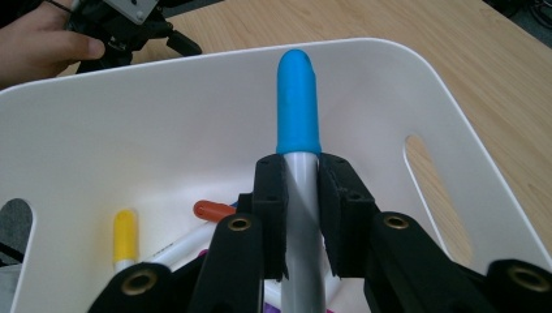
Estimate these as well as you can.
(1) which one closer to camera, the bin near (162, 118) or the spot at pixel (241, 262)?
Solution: the spot at pixel (241, 262)
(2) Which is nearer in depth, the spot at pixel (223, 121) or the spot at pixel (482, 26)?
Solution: the spot at pixel (223, 121)
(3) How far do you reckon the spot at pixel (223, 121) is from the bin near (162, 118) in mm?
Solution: 44 millimetres
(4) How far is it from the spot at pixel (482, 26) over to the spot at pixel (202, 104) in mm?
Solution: 413 millimetres
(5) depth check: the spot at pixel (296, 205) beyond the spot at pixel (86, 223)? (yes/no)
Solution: no
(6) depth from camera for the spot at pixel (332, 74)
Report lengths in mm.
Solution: 193 millimetres
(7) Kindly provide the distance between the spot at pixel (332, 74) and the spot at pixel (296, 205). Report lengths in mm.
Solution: 129 millimetres
